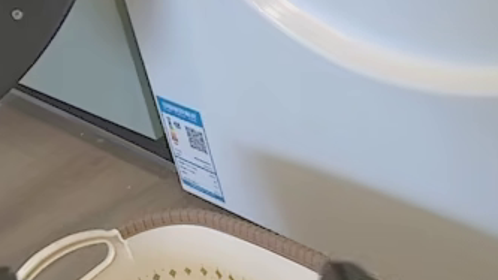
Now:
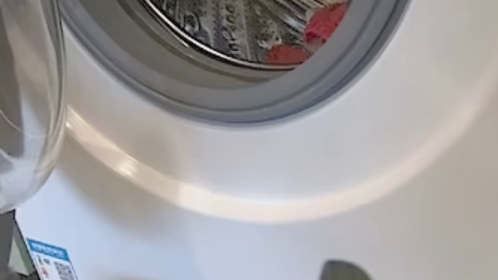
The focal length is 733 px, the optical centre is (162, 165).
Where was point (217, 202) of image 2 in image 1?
[388, 62]
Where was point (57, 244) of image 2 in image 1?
[190, 106]
